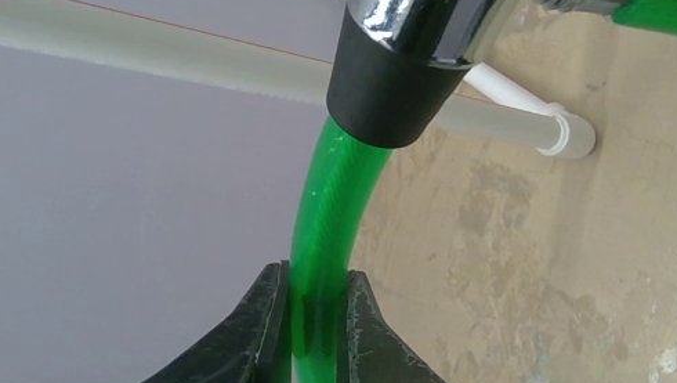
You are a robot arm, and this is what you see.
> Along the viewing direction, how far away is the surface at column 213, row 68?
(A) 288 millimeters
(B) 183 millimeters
A
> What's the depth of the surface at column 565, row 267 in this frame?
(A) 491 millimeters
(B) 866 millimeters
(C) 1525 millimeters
A
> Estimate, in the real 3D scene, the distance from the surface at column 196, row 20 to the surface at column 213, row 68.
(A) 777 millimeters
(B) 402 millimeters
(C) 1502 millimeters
B
